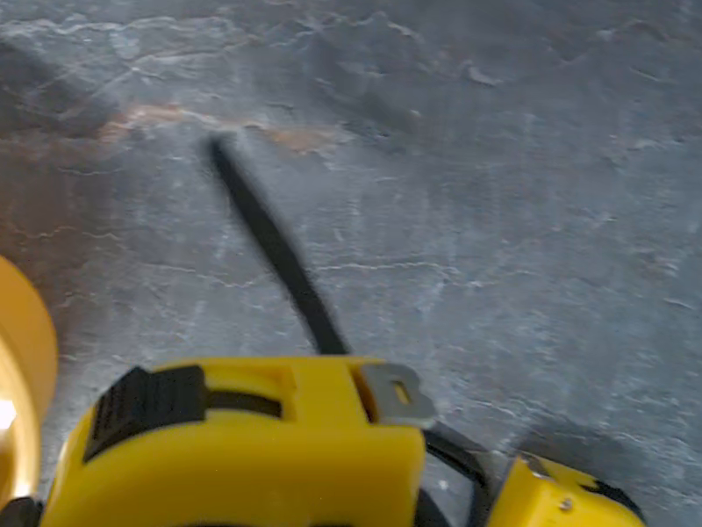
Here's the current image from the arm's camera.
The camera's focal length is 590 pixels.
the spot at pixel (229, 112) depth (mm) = 201
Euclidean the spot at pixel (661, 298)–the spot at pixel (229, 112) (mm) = 172
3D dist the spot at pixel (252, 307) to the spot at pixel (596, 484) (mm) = 140
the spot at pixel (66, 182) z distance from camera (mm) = 192
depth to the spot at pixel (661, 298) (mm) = 253
